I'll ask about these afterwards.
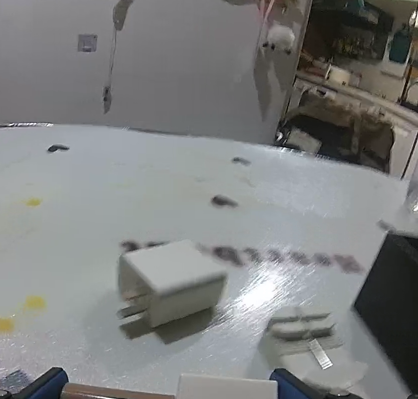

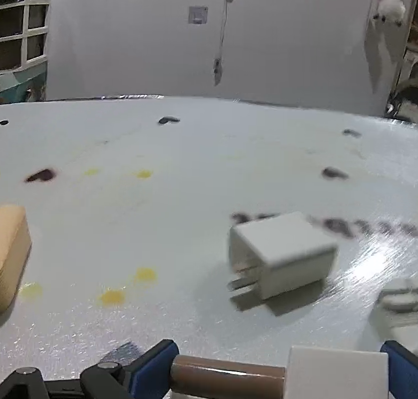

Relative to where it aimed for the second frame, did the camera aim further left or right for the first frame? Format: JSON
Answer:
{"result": "right"}
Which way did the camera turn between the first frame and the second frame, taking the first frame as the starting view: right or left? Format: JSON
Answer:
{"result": "left"}
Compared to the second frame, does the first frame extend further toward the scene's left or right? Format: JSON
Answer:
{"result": "right"}
